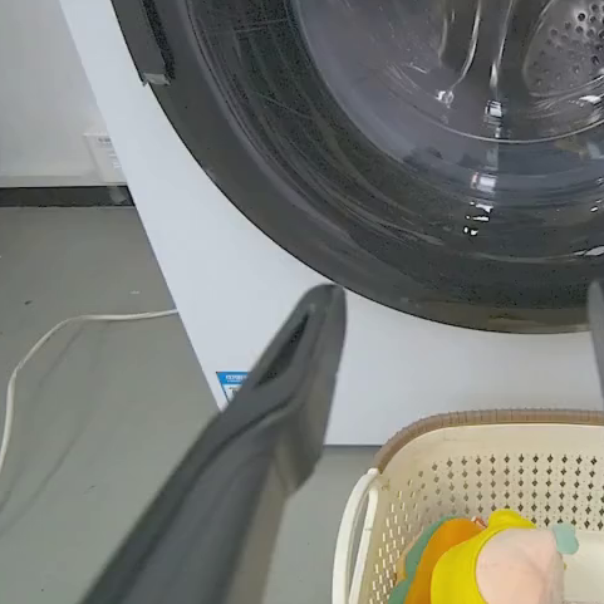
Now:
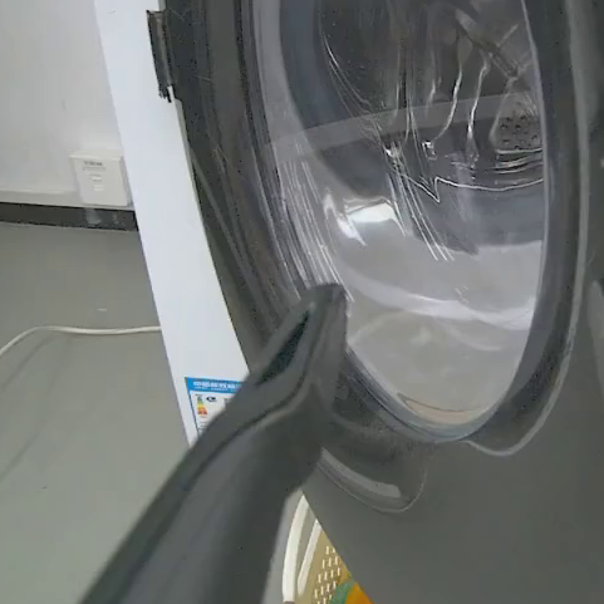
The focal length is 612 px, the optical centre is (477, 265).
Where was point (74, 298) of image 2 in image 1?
[105, 283]
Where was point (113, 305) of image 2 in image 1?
[144, 287]
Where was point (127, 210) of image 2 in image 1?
hidden
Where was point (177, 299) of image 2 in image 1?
[194, 293]
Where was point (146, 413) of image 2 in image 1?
[181, 403]
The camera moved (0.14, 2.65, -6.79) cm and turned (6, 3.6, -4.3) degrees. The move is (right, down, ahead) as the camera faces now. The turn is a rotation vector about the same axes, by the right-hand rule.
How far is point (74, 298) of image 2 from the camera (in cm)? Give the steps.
Same point in image 1: (105, 283)
Lens distortion: small
With the camera's turn undone = (105, 283) rotated by (-6, -3.6, 4.3) degrees = (45, 319)
Parallax in x = 45 - 74 = -29 px
Pixels from centre = 45 - 477 = -432 px
Depth = (focal length × move right - pixels from centre × move ahead) / parallax = (612 × 0.14 - (-432) × (-6.79)) / (-29) = (85.68 - 2933.28) / (-29) = -2847.6 / (-29) = 98.2 cm
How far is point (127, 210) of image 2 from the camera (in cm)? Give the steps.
Same point in image 1: hidden, so can't triangulate
Depth ≈ 114.5 cm
